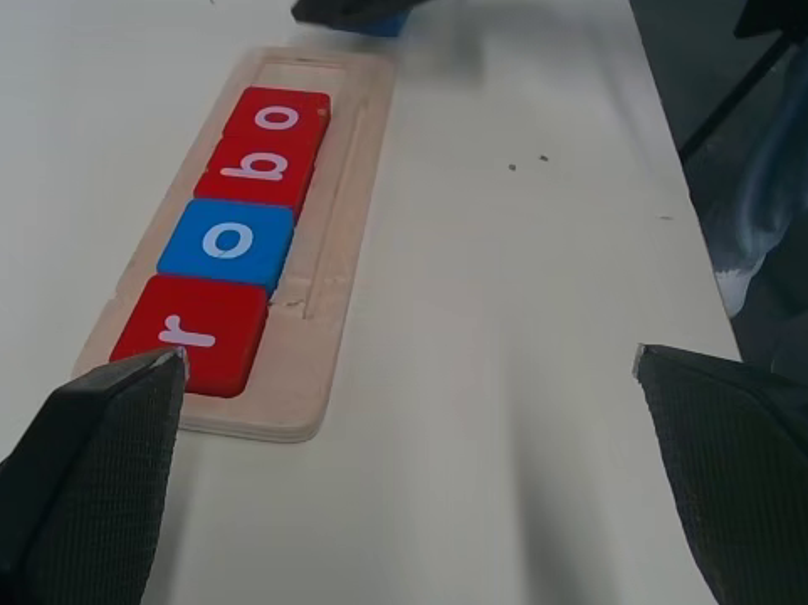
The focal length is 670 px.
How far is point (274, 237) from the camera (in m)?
0.206
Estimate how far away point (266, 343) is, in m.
0.191
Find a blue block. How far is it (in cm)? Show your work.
Location: (227, 239)
Endpoints: (175, 231), (286, 252)
Size in pixels = √((286 − 175)² + (252 − 231)²) = 113 px
Physical size ≈ 3.5 cm
Depth = focal length × physical size / size in pixels = 670 × 3.5 / 113 = 20.8 cm
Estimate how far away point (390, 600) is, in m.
0.153
